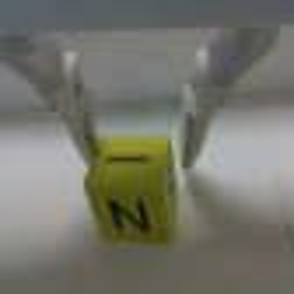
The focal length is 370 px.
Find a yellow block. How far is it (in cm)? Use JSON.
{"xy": [131, 187], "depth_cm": 14.5}
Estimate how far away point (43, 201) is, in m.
0.193
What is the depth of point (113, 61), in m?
0.232
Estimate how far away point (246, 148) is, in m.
0.200
